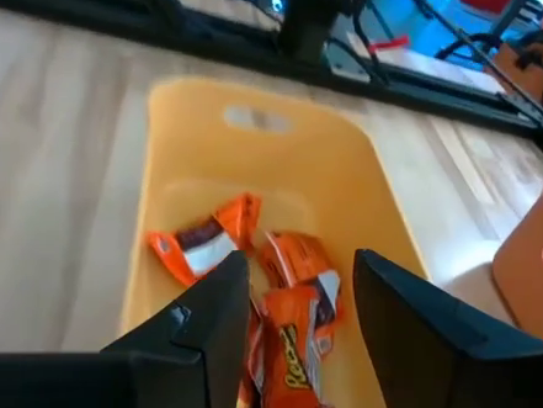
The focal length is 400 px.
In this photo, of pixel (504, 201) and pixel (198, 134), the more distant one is pixel (504, 201).
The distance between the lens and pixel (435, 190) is 39.3 cm.
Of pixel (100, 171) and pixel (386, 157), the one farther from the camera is pixel (386, 157).
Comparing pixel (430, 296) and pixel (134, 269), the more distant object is pixel (134, 269).
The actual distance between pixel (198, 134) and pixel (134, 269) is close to 11.8 cm.
